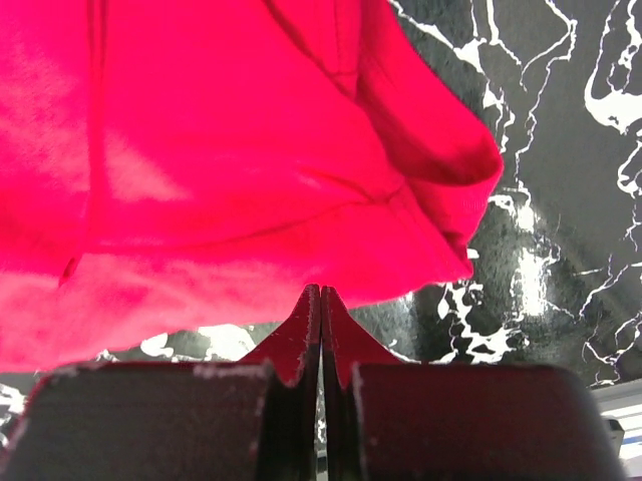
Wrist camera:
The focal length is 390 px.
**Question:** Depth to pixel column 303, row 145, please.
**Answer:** About 14.3 centimetres.

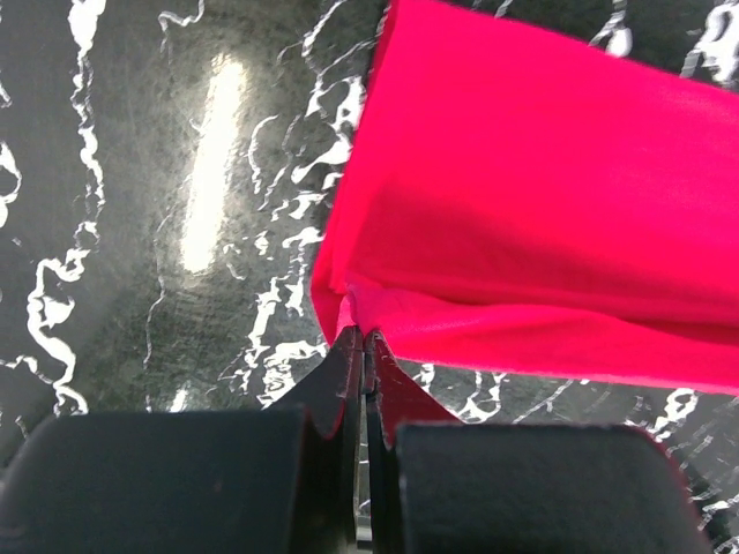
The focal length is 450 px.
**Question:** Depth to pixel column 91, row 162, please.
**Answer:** About 21.9 centimetres.

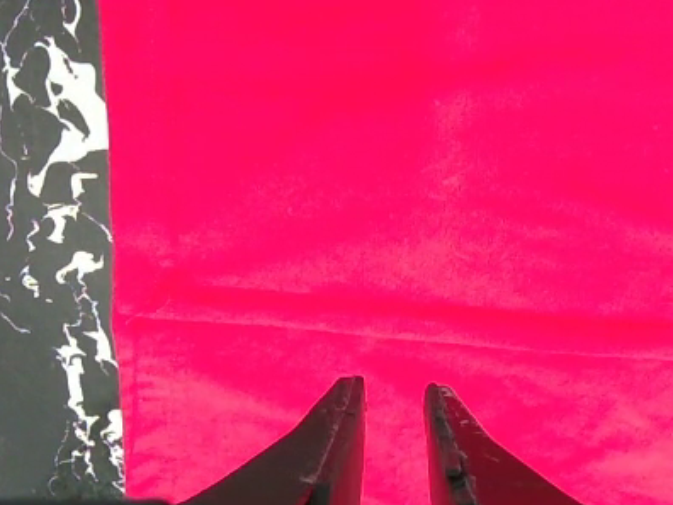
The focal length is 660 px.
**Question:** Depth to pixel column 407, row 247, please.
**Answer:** About 25.0 centimetres.

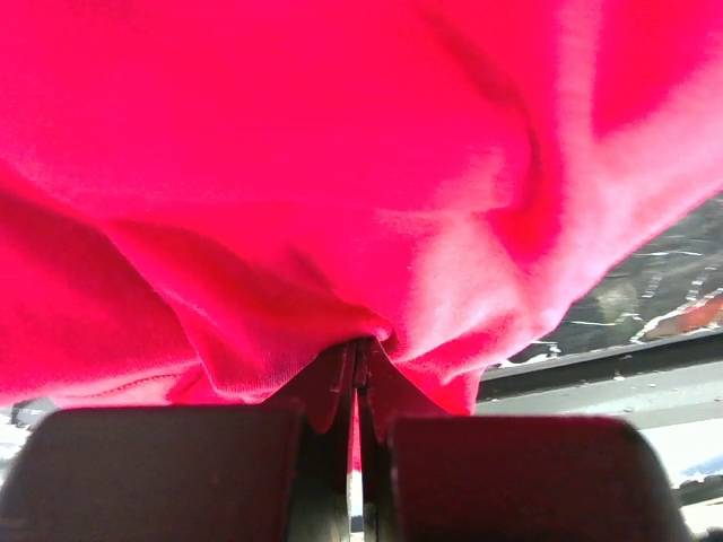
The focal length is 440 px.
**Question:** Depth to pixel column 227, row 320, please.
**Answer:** About 11.6 centimetres.

